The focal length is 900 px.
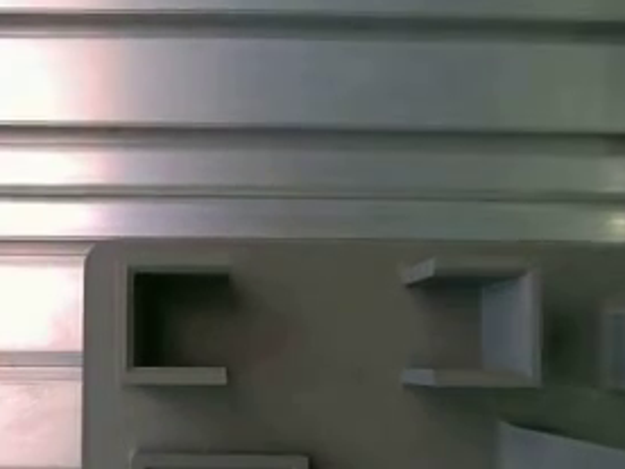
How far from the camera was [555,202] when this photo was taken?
0.330 meters

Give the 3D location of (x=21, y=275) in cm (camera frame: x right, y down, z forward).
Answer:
(-10.0, 1.4, 30.2)

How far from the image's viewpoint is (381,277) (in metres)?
0.312

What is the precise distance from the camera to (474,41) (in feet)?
1.094

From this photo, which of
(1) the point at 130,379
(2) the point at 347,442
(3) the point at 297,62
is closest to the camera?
(1) the point at 130,379

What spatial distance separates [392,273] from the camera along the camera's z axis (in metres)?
0.313

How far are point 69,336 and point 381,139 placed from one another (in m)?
0.129

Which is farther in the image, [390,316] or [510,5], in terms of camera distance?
[510,5]

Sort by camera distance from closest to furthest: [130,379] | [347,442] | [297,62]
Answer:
[130,379] < [347,442] < [297,62]

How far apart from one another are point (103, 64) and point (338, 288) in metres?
0.113

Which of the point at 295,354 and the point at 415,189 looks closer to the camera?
the point at 295,354

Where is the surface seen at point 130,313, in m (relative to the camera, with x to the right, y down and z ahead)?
(-0.054, 0.023, 0.262)

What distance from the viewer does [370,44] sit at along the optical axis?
0.328 m

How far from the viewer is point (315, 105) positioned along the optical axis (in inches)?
12.71

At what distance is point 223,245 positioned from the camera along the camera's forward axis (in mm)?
308

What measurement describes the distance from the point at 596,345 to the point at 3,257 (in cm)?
20.6

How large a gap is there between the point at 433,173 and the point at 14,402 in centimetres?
16.6

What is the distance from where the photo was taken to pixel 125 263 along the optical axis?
263 millimetres

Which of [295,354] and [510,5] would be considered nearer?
[295,354]

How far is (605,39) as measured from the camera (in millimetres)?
340

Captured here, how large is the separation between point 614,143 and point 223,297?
149mm

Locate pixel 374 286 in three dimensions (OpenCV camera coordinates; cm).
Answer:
(2.1, 1.8, 31.2)
